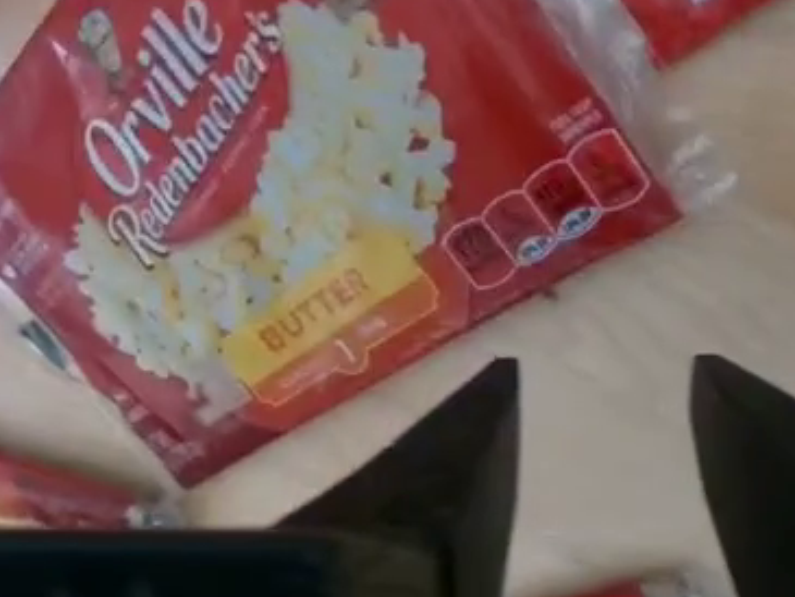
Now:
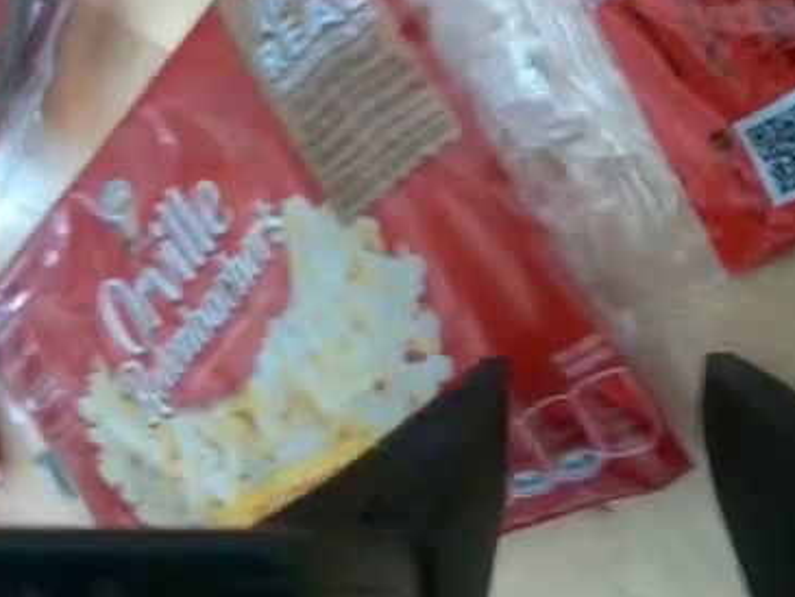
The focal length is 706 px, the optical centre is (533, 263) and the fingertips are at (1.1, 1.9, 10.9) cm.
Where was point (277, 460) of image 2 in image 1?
[282, 279]
